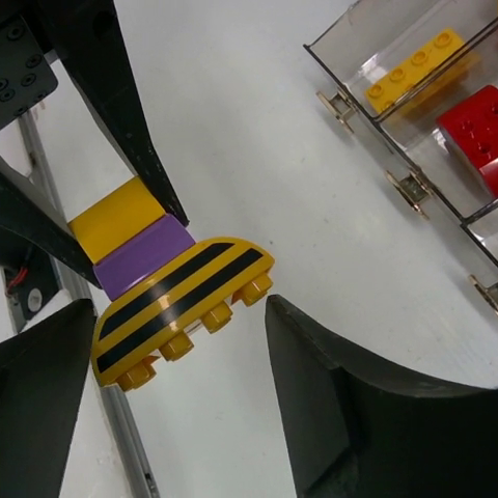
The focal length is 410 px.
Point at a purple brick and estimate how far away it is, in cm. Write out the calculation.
Pixel: (165, 239)
Edges: (102, 283), (183, 227)
Size in pixels = sqrt((183 - 102)^2 + (283 - 227)^2) = 98 px
Actual size ≈ 3.1 cm
Depth = focal length * actual size / size in pixels = 410 * 3.1 / 98 = 13.0 cm
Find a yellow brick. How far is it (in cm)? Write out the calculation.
Pixel: (128, 210)
Edges: (80, 244), (150, 195)
Size in pixels = sqrt((150 - 80)^2 + (244 - 195)^2) = 85 px
Actual size ≈ 3.1 cm
Depth = focal length * actual size / size in pixels = 410 * 3.1 / 85 = 15.0 cm
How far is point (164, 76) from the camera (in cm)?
45.9
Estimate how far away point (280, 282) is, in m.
0.335
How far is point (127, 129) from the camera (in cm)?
13.2
